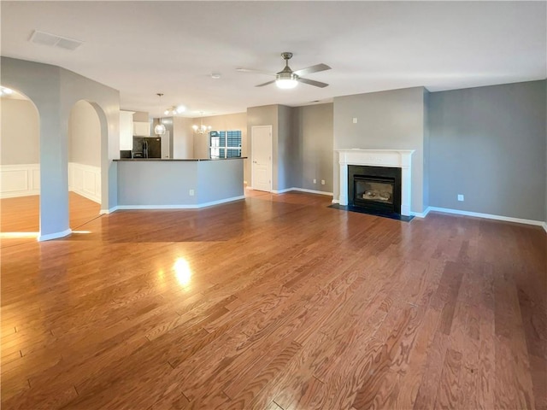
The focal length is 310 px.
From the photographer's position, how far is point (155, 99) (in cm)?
763

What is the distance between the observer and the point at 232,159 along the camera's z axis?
768 cm

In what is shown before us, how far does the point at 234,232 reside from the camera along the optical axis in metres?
4.91

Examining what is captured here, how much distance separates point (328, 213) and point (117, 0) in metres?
4.90

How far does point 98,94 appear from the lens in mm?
5531

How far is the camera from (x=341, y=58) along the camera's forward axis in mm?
4059

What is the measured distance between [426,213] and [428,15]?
4.32 m

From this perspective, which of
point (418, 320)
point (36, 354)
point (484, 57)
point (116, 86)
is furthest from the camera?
point (116, 86)

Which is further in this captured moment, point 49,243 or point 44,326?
point 49,243

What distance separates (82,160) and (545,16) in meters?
9.21

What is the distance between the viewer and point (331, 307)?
262 centimetres

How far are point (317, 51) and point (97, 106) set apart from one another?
428cm

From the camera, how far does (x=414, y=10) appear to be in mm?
2672

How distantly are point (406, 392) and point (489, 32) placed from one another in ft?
11.5

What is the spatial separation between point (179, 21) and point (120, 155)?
506 centimetres

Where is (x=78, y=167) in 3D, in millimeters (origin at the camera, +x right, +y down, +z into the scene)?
(-5324, -1014, 8398)

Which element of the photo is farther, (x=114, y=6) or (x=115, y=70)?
(x=115, y=70)

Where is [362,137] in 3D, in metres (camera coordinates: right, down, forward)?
(1.96, -1.47, 6.76)

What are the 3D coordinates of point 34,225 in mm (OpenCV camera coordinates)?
(-4077, 357, 5258)

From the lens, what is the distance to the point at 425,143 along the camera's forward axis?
6.04 m

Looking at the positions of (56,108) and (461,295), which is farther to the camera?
(56,108)

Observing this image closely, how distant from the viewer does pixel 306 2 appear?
255 cm

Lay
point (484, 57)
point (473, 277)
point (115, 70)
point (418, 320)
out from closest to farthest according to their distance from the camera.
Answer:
point (418, 320) → point (473, 277) → point (484, 57) → point (115, 70)
